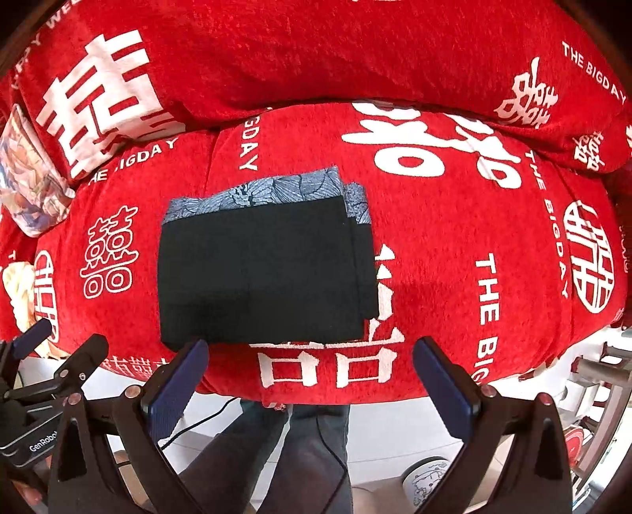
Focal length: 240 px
In the real world, how wide is the pants in centimetres? A rough figure will do.
Answer:
19
How far is the sofa cover from me, looking through this camera in centimetres? A rough figure will do.
Answer:
31
Quick one: depth of the pants in centimetres? A rough figure will do.
Answer:
27
